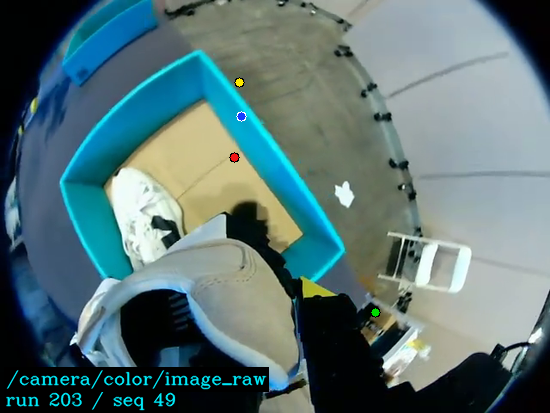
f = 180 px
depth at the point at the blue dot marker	0.21 meters.
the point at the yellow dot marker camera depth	1.02 meters.
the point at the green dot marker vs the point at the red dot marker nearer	The point at the red dot marker.
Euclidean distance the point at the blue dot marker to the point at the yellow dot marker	1.18 meters.
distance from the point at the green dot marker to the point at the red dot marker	1.31 meters.
